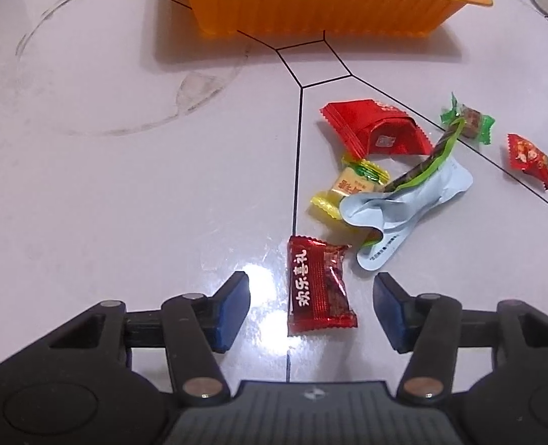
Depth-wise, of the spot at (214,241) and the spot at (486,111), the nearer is the spot at (214,241).
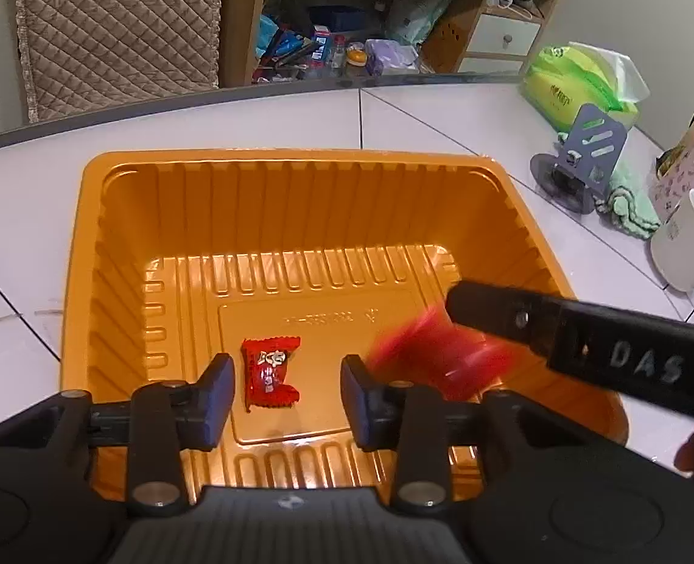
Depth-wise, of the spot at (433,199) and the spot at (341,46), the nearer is the spot at (433,199).
